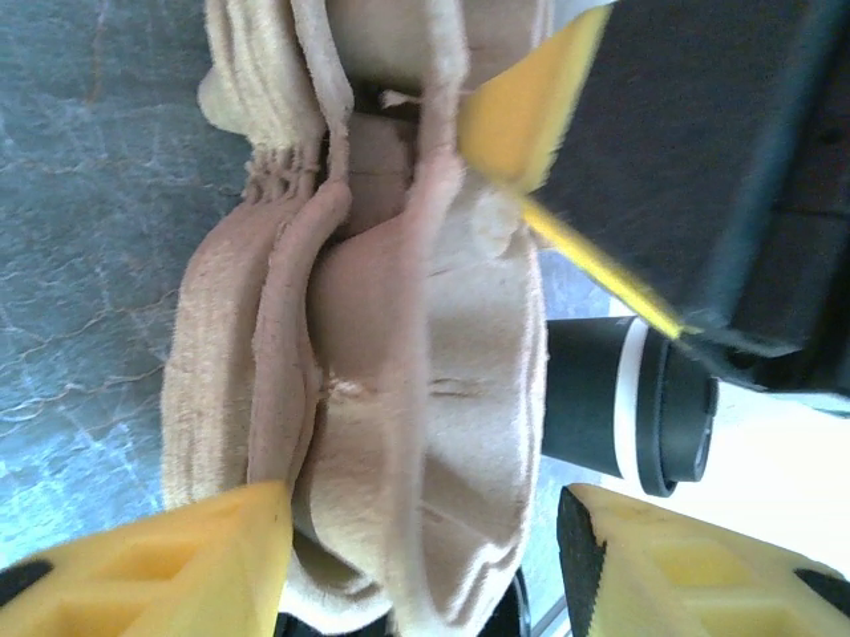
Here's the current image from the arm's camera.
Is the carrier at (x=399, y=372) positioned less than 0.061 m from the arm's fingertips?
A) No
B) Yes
B
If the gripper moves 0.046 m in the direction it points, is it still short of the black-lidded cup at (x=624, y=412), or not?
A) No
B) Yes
B
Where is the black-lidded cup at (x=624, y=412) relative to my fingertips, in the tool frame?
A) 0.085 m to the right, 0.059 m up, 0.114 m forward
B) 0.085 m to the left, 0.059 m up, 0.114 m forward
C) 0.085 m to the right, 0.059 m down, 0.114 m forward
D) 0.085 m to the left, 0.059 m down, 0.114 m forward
C
